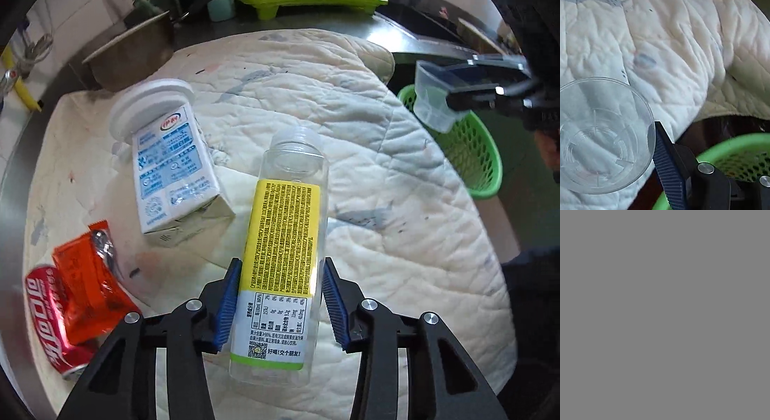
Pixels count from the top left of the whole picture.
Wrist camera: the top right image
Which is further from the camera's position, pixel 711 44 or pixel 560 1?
pixel 560 1

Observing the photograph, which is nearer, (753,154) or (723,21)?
(723,21)

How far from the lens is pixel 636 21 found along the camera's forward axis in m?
0.246

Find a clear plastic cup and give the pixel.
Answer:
(596, 135)

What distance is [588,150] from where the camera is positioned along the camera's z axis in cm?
17.2

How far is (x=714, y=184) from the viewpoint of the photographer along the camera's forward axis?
0.265 feet

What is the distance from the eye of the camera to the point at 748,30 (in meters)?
0.251

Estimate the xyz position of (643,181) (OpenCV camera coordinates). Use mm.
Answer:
(-16, 70, 197)

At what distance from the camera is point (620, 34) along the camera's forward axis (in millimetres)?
236

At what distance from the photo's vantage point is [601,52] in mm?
224

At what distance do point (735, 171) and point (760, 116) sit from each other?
0.320 ft

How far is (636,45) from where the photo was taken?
0.757 ft

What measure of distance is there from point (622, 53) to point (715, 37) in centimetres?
10.7

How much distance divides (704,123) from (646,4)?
0.258m

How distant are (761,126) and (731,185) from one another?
0.338 metres

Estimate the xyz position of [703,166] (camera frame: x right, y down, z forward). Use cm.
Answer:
(1.7, 2.5, 9.1)

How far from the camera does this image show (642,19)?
0.247 m

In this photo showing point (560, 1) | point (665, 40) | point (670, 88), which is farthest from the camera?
point (560, 1)
